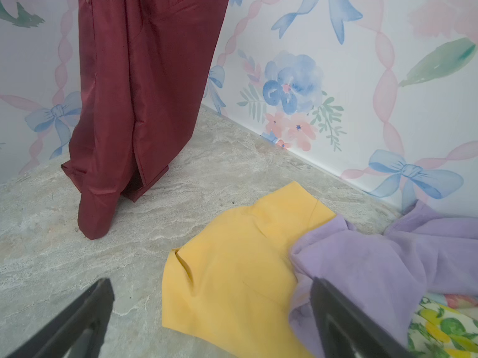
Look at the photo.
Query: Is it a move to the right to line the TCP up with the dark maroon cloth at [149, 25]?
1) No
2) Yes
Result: 1)
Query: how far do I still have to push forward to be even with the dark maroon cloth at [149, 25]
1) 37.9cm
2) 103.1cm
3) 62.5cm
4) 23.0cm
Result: 4)
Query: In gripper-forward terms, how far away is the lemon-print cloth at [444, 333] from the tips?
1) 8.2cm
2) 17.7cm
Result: 1)
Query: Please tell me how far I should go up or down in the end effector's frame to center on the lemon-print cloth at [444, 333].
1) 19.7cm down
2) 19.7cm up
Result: 1)
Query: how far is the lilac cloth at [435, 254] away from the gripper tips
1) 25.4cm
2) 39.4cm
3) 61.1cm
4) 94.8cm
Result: 2)
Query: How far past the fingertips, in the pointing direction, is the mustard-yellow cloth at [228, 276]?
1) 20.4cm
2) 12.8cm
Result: 2)
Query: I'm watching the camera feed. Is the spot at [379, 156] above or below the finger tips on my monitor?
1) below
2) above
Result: 2)
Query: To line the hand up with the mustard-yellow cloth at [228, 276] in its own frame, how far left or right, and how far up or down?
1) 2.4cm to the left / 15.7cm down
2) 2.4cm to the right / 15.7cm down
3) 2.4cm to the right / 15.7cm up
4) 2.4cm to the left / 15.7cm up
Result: 2)
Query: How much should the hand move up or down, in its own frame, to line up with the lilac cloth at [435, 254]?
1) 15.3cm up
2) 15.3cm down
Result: 2)
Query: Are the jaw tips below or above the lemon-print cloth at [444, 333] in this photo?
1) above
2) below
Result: 1)
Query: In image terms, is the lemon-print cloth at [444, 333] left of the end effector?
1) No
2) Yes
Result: 1)
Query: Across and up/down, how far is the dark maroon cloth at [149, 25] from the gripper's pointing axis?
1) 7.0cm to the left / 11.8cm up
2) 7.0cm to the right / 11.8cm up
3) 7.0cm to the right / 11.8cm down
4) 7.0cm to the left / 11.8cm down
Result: 1)
